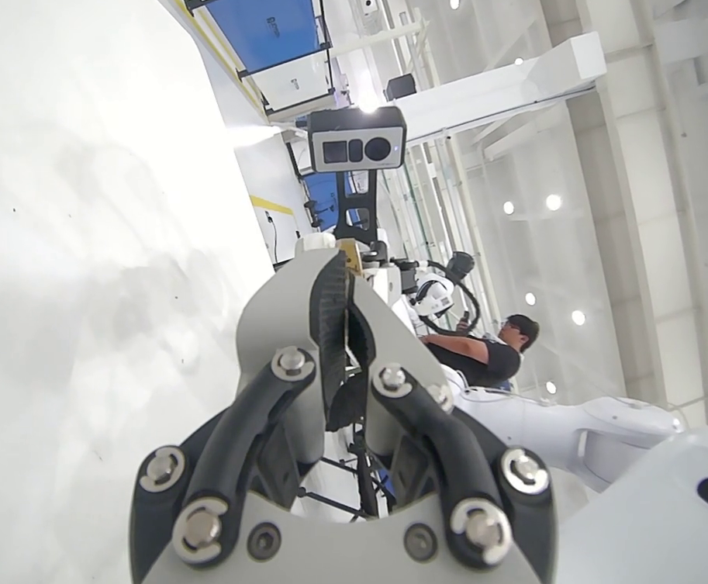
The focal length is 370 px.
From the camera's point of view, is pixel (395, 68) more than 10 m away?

No.

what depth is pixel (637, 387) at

I'd say 3.9 m.

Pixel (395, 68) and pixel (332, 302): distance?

Somewhere around 5.9 m.

